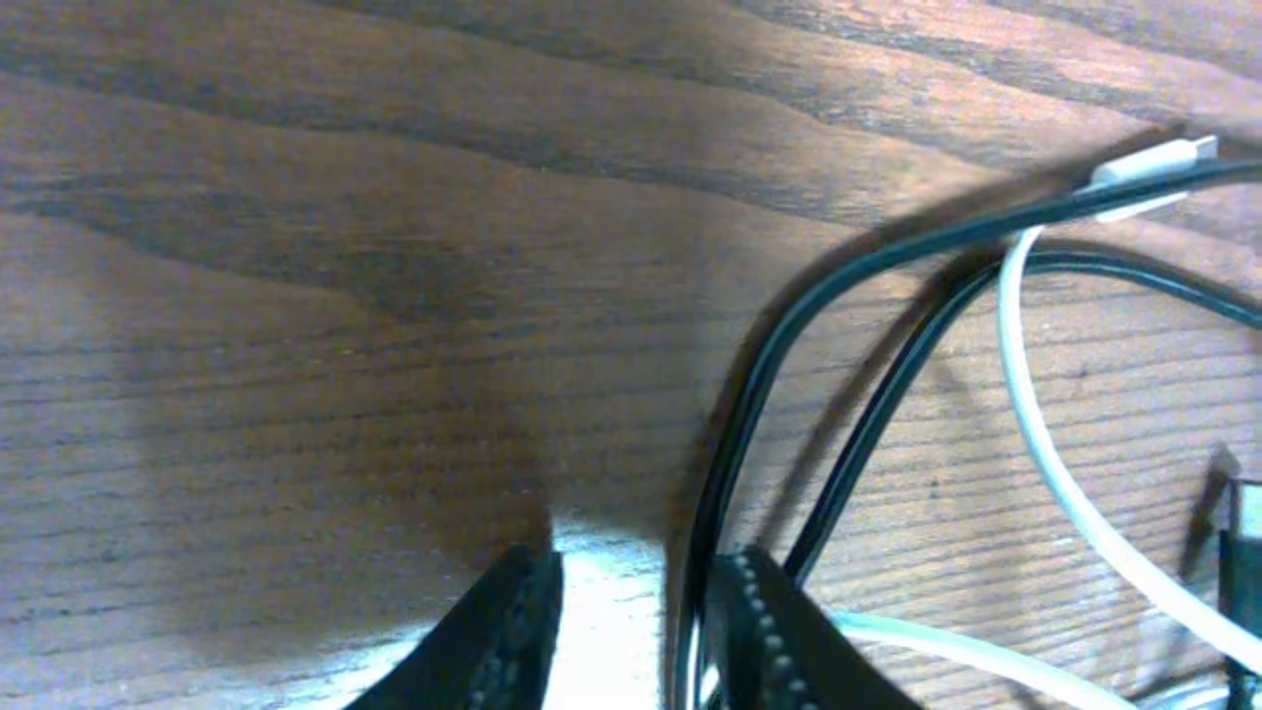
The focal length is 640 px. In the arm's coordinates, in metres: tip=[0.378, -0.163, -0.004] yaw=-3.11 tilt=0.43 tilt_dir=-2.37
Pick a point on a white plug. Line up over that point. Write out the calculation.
White plug: pixel (1156, 168)
Going straight down, the gripper lands at: (617, 561)
Gap right in the picture ≈ 0.102 m
Gap up in the picture ≈ 0.065 m
Picture right, in the arm's axes = (cos(yaw), sin(yaw)) = (cos(-3.11), sin(-3.11)) = (-1.000, -0.032)
Picture up, in the arm's axes = (-sin(yaw), cos(yaw)) = (0.032, -1.000)
Move = gap right · picture right + gap up · picture up = 0.102 · (-1.000, -0.032) + 0.065 · (0.032, -1.000) = (-0.100, -0.068) m
New position = tip + move = (0.378, -0.163) + (-0.100, -0.068) = (0.278, -0.231) m
Distance to move = √((-0.100)² + (-0.068)²) = 0.121 m
Lined up before moving (within 0.02 m)? 0.121 ≥ 0.02, so no
